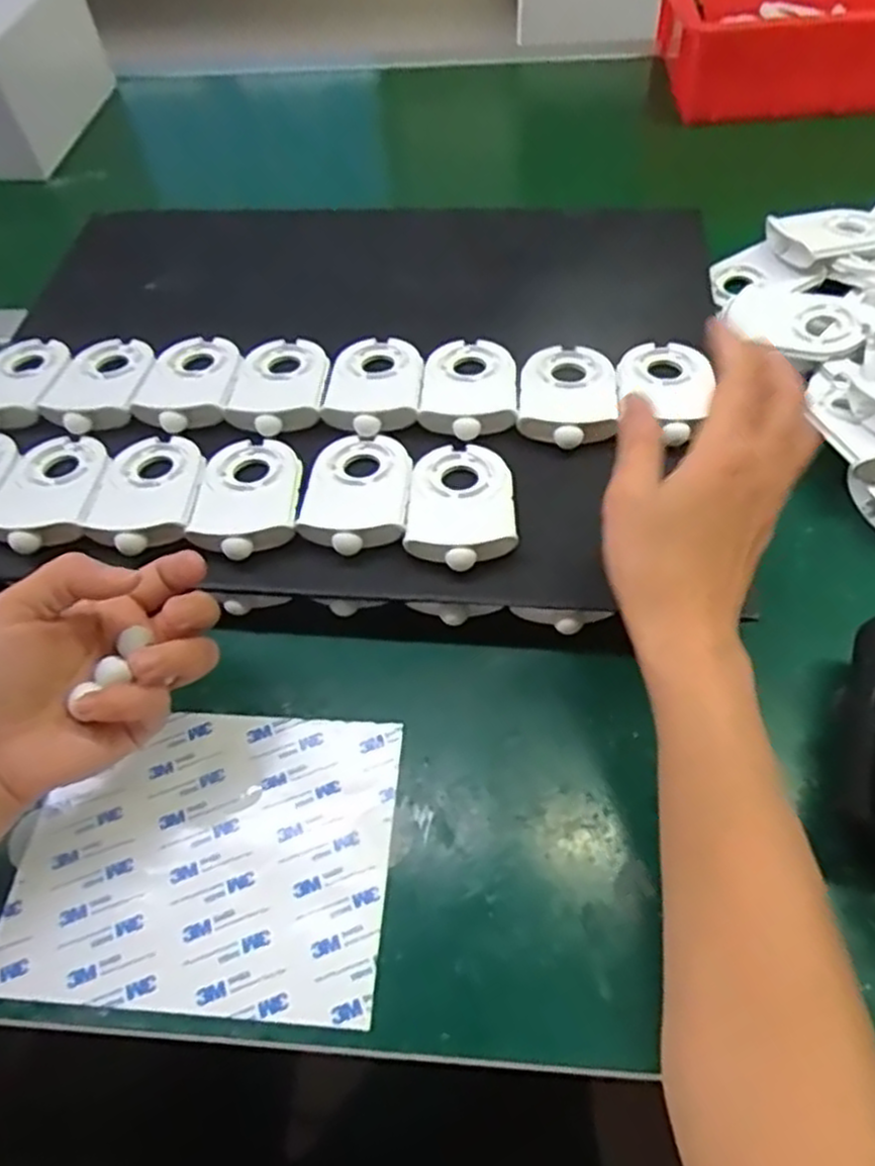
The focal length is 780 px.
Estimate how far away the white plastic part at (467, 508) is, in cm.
42.2
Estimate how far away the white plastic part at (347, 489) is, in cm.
42.9
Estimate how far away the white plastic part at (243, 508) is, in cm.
43.0
